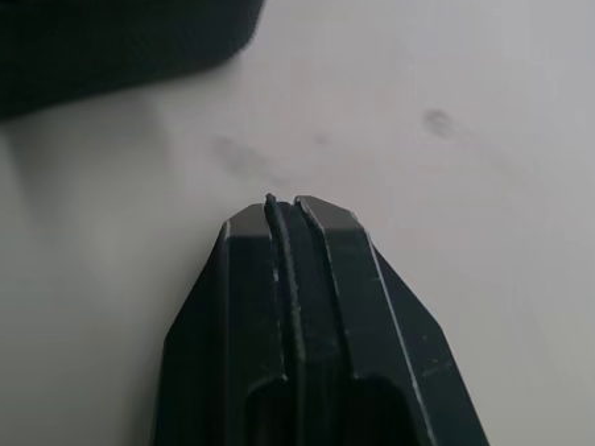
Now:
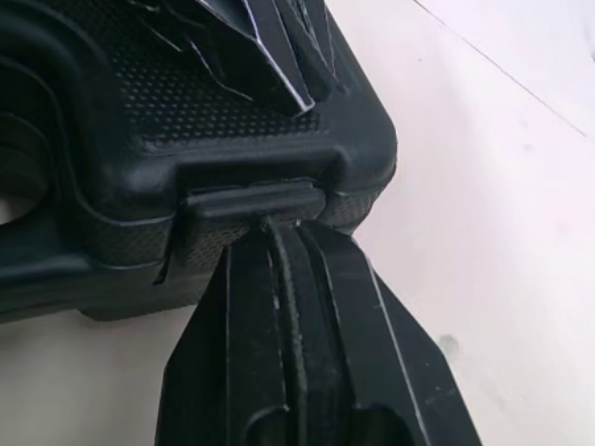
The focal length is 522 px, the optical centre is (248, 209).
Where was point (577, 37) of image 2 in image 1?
out of view
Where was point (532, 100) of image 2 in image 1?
out of view
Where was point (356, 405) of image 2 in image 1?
on the gripper
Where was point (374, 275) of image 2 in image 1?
on the gripper
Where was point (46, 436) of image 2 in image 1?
out of view
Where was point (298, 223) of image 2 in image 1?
on the gripper
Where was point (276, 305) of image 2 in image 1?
on the gripper
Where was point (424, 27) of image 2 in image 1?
out of view
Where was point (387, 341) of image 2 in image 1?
on the gripper
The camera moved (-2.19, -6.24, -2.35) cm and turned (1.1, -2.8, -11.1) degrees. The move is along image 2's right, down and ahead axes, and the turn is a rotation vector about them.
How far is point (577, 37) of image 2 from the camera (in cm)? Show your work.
In image 1: out of view, so can't triangulate
Depth by eye ≈ 28.6 cm
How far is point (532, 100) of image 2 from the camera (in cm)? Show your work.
In image 1: out of view, so can't triangulate
Depth by eye ≈ 23.5 cm
